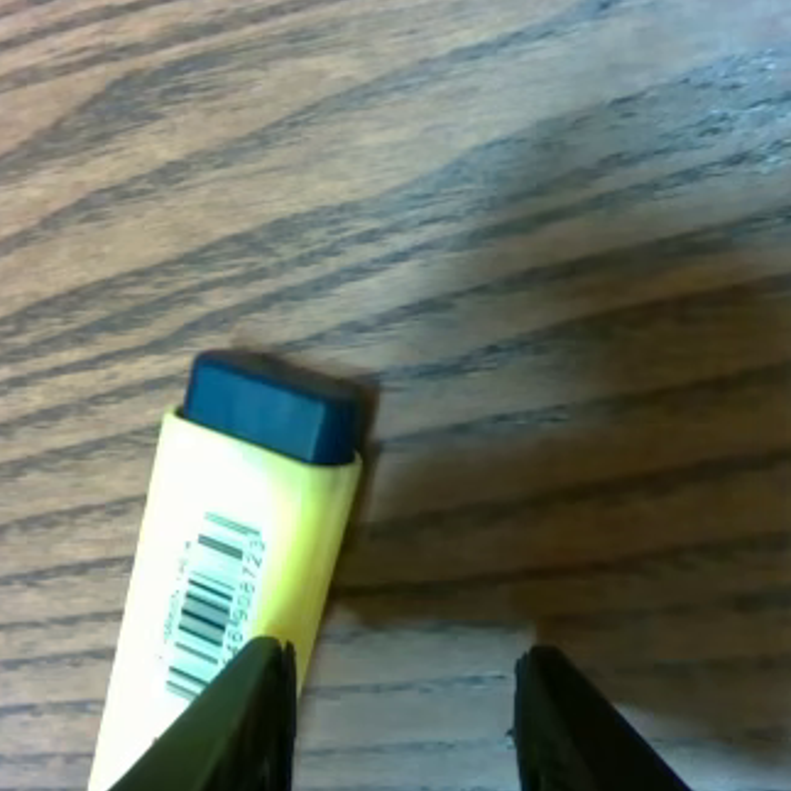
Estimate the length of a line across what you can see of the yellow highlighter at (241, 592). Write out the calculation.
Physical span ~ 2.5 cm
Endpoints: (134, 571), (321, 609)
Span in pixels = sqrt((321 - 134)**2 + (609 - 571)**2) = 191 px
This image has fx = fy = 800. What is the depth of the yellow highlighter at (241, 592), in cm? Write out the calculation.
Distance = focal length * physical span / span in pixels = 800 * 2.5 / 191 = 10.5 cm
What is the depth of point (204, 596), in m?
0.10
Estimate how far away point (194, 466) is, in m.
0.10
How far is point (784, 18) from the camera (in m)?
0.09
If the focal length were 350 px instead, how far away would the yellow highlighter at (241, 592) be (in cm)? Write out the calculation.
Distance = focal length * physical span / span in pixels = 350 * 2.5 / 191 = 4.6 cm
